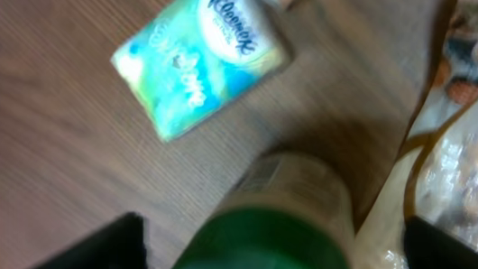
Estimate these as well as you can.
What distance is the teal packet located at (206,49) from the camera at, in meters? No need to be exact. 0.13 m.
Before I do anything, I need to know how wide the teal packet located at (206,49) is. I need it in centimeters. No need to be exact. 5 cm.
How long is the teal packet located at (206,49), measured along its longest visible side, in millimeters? 74 mm.
